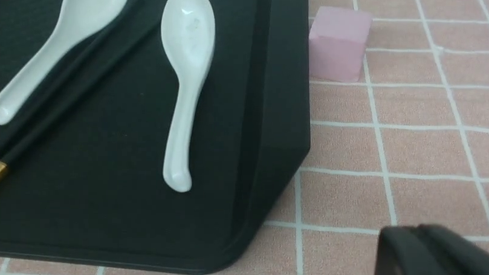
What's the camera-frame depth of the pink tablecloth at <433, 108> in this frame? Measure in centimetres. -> The z-distance from the camera to the pink tablecloth at <433, 108> is 34.6 centimetres.
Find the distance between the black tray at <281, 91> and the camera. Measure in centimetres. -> The distance from the camera to the black tray at <281, 91> is 31.6 centimetres.
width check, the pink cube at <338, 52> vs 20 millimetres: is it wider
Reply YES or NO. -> YES.
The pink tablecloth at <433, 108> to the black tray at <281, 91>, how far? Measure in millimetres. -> The pink tablecloth at <433, 108> and the black tray at <281, 91> are 104 millimetres apart.
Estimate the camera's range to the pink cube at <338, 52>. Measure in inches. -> The distance from the camera to the pink cube at <338, 52> is 14.0 inches.
